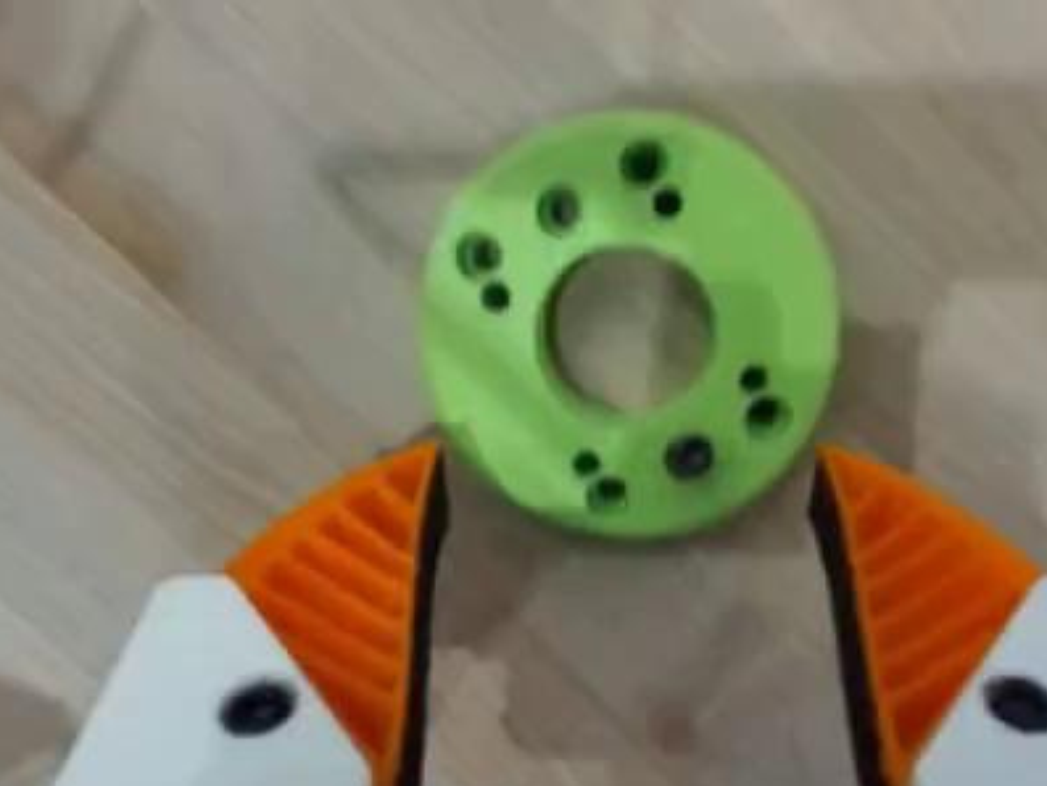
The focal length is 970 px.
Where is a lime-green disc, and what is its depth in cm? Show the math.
Location: (618, 180)
Endpoints: (630, 112), (630, 536)
Span in pixels = 536 − 112 = 424 px
Real span ≈ 8.8 cm
Distance from the camera = focal length × real span ÷ span in pixels = 970 × 8.8 ÷ 424 = 20.1 cm
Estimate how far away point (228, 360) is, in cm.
22.7
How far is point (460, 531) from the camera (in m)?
0.234
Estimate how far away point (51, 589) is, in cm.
24.3
